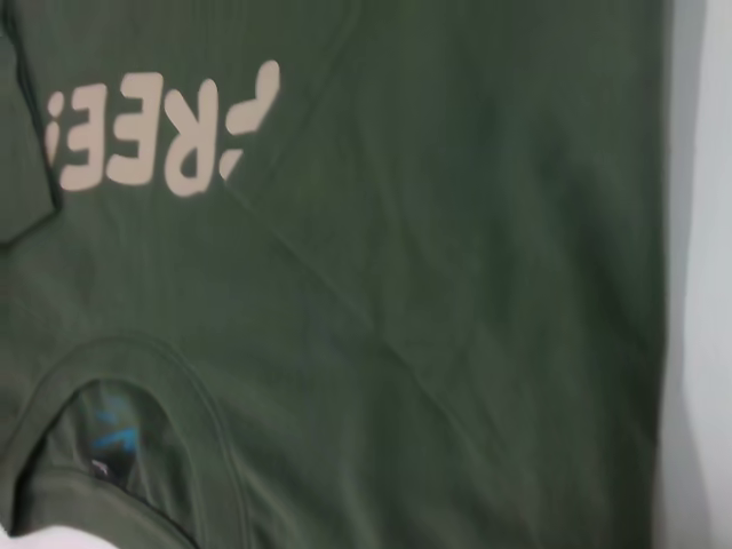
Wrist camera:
Prompt: How far back from the lens is the point at 658,239?
Response: 19.6 centimetres.

Prompt: the depth at the point at 190,152?
Response: 31.3 centimetres.

Prompt: i need the depth for the point at 103,118
Response: 35.3 centimetres.

Prompt: Compute the norm of the vector from the point at 205,276 to the point at 195,317.
Response: 1.9 centimetres.

Prompt: Roughly how far is the point at 46,484 from the point at 658,239 in the actual scene?
Response: 31.3 centimetres.

